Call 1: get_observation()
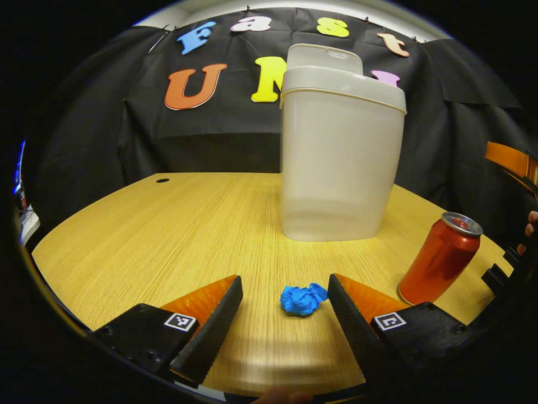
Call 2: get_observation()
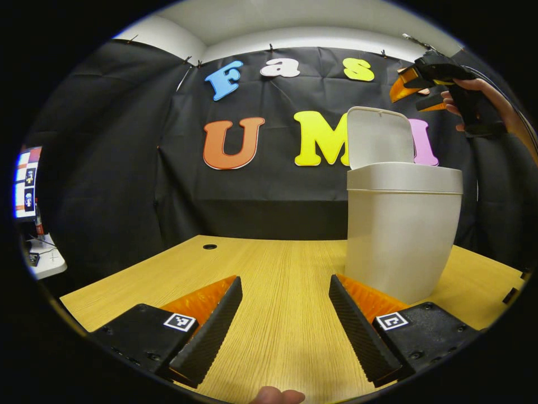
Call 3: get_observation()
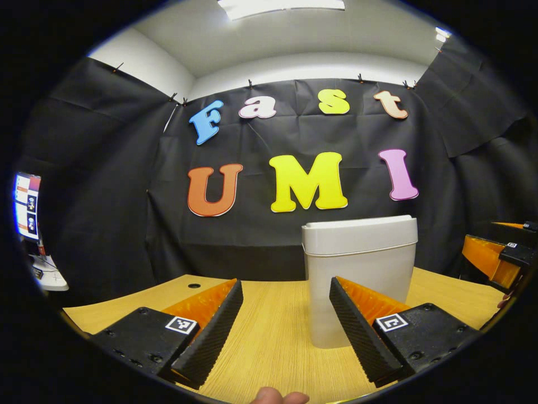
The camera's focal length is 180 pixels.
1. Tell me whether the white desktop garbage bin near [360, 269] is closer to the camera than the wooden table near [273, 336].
yes
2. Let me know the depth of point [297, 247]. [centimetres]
Approximately 69.5 cm.
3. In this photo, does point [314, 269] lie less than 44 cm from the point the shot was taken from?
yes
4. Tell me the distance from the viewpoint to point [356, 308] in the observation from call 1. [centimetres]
Point [356, 308] in the observation from call 1 sits about 8.4 cm away.
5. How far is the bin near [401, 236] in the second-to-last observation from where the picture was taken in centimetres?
The depth is 18.1 cm.
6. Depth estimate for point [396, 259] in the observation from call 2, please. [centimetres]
Its depth is about 18.7 cm.
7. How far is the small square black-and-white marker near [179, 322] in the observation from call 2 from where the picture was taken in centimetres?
The camera is 6.5 cm from the small square black-and-white marker near [179, 322] in the observation from call 2.
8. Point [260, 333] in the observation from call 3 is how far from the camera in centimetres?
Its depth is about 28.2 cm.
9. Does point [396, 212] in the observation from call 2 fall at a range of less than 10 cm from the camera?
no
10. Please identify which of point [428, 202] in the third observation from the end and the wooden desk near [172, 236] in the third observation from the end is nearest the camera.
It looks like the wooden desk near [172, 236] in the third observation from the end is nearer.
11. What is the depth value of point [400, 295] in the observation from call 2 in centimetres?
About 19.0 cm.
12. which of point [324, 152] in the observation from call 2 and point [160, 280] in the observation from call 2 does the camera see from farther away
Point [324, 152] in the observation from call 2 is more distant.
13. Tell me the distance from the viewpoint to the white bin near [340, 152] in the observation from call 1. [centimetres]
It's 19.7 cm away.
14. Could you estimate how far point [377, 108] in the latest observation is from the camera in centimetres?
About 77.9 cm from the camera.
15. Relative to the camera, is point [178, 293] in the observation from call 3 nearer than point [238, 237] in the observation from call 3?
yes
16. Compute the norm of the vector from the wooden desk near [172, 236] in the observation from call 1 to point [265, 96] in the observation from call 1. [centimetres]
Roughly 65.9 cm.
